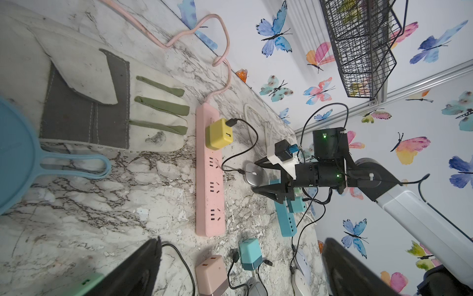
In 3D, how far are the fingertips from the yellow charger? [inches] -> The gap is 7.8 in.
